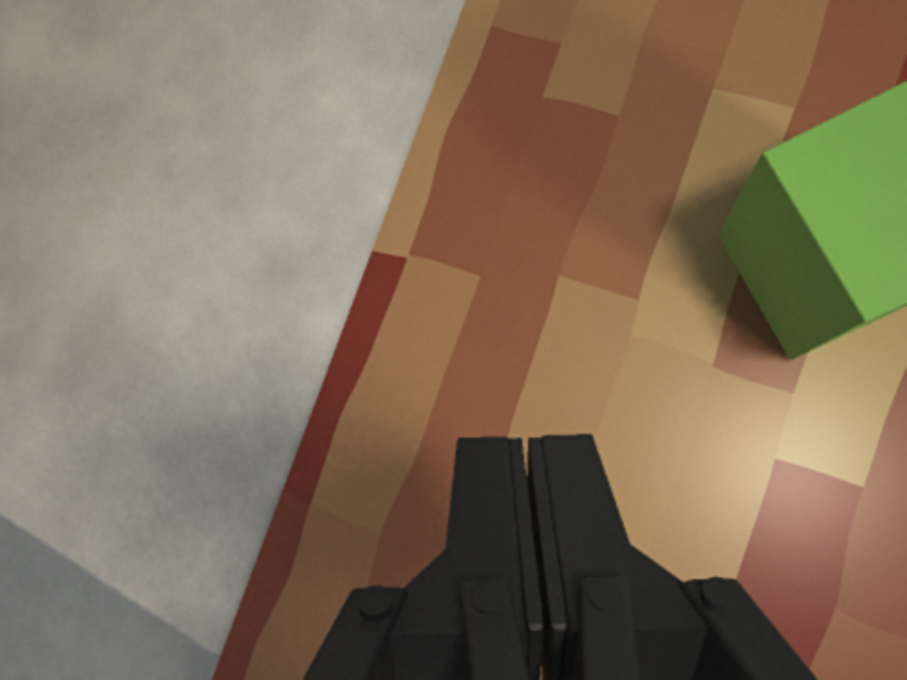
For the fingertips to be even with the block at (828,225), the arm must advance 3 inches.
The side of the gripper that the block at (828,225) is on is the right.
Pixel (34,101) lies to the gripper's left.
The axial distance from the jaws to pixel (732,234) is 6 inches.
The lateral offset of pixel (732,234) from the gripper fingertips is 3 inches right.
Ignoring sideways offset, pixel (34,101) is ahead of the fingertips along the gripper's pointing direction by 10 inches.
